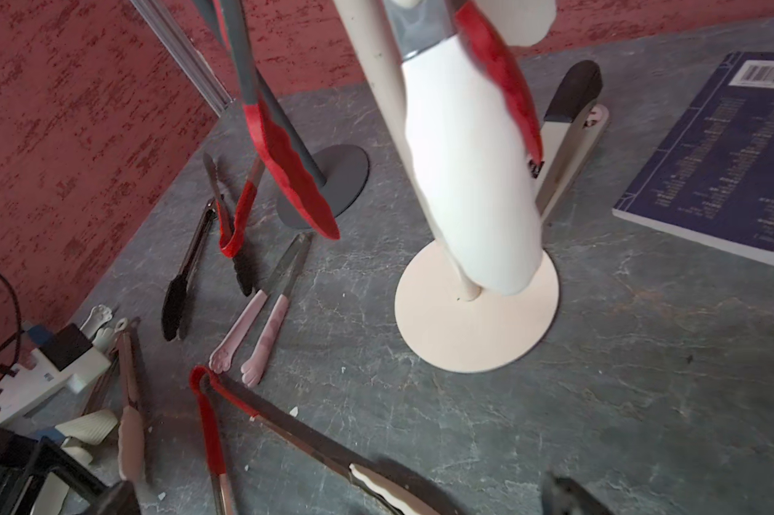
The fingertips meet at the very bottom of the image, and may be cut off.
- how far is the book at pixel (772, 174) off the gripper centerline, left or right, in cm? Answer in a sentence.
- With respect to the gripper tips, the lateral displacement of the book at pixel (772, 174) is 31.2 cm right.
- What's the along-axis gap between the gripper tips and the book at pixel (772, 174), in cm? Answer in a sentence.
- Along where the gripper points, the separation between its tips and the book at pixel (772, 174) is 23.6 cm.
